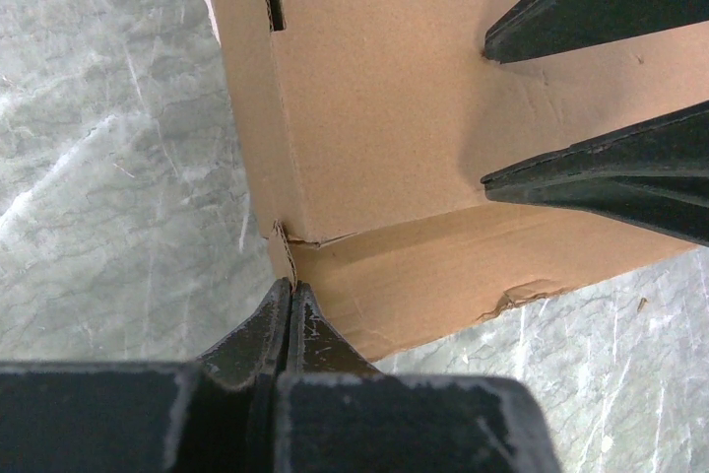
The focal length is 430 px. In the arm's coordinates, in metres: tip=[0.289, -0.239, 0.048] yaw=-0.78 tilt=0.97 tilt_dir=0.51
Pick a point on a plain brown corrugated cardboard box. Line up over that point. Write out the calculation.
Plain brown corrugated cardboard box: at (379, 112)
Going straight down, the gripper lands at: (268, 281)
Error right in the image ≈ 0.015 m
Error up in the image ≈ 0.056 m
Image right, in the arm's axes = (cos(yaw), sin(yaw)) = (cos(-0.78), sin(-0.78)) = (0.711, -0.703)
Image up, in the arm's axes = (-sin(yaw), cos(yaw)) = (0.703, 0.711)
Move = error right × image right + error up × image up = 0.015 × (0.711, -0.703) + 0.056 × (0.703, 0.711) = (0.050, 0.029) m
New position = tip + move = (0.289, -0.239) + (0.050, 0.029) = (0.339, -0.210) m
Distance to move = √(0.050² + 0.029²) = 0.058 m
Lined up already (within 0.02 m)? 0.058 ≥ 0.02, so no
